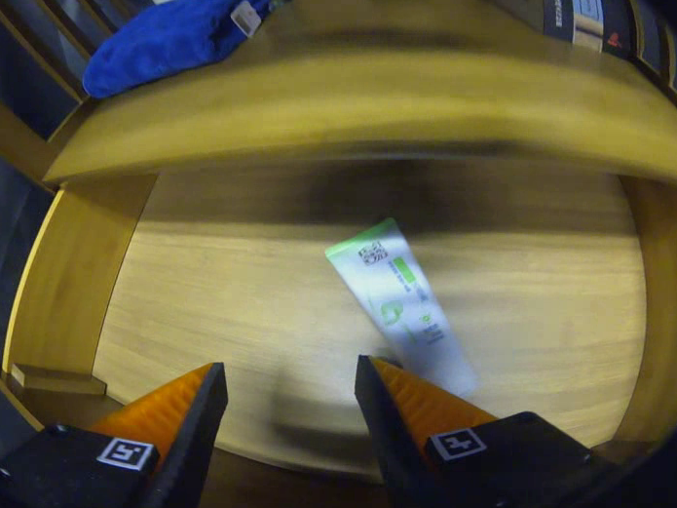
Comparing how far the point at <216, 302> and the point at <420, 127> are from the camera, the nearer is the point at <420, 127>.
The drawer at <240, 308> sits 25.4 cm from the camera.
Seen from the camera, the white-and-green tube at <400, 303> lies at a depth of 23.4 cm.
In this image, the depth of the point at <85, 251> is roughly 24.0 cm.
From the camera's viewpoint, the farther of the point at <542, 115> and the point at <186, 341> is the point at <186, 341>.
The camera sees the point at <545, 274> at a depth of 22.8 cm.
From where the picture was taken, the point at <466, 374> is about 20.9 cm away.
